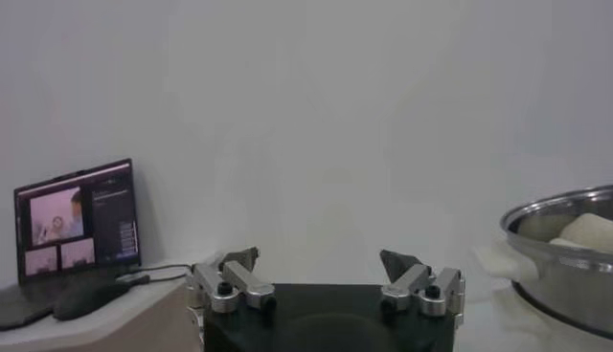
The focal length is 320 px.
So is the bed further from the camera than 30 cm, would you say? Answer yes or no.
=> No bed in view, so I can't say.
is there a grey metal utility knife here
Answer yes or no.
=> No
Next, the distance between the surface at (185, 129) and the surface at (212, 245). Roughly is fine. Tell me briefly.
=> approx 27 cm
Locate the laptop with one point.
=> (78, 215)
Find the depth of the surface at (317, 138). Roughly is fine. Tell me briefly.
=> About 65 cm.
